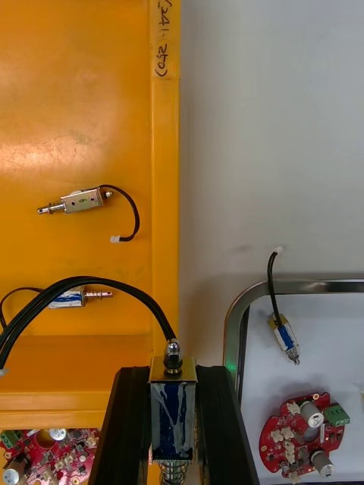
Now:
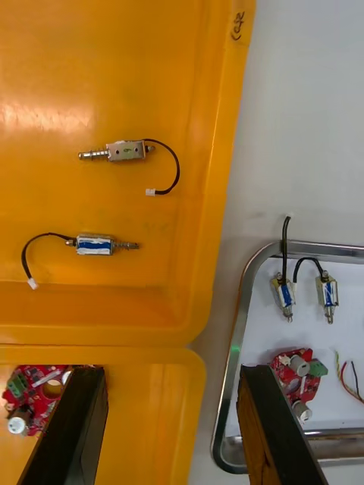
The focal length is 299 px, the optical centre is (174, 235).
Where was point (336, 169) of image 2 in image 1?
[335, 187]
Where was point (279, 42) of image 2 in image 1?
[245, 54]
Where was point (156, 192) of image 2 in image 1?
[121, 239]
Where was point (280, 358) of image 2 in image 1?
[288, 405]
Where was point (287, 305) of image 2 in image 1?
[288, 347]
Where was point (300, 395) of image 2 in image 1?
[321, 444]
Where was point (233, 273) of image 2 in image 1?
[222, 314]
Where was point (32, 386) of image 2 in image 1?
[27, 435]
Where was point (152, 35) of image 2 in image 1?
[98, 75]
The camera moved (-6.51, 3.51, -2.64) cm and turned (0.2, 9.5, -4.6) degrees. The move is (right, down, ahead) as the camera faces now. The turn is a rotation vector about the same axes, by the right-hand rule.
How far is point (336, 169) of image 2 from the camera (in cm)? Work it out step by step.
Same point in image 1: (335, 187)
Lens distortion: small
With the camera's turn undone = (335, 187) rotated by (-0.2, -9.5, 4.6) degrees = (279, 202)
Parallax in x = 279 − 336 = -57 px
Pixels from centre = 279 − 174 = 105 px
Depth = (focal length × move right − pixels from centre × move ahead) / parallax = (299 × (-6.51) − 105 × (-2.64)) / (-57) = (-1946.49 − (-277.2)) / (-57) = -1669.29 / (-57) = 29.3 cm
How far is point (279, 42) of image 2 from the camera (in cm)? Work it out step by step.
Same point in image 1: (245, 54)
Lens distortion: small
With the camera's turn undone = (245, 54) rotated by (-0.2, -9.5, 4.6) degrees = (208, 65)
Parallax in x = 208 − 279 = -71 px
Pixels from centre = 208 − 174 = 34 px
Depth = (focal length × move right − pixels from centre × move ahead) / parallax = (299 × (-6.51) − 34 × (-2.64)) / (-71) = (-1946.49 − (-89.76)) / (-71) = -1856.73 / (-71) = 26.2 cm
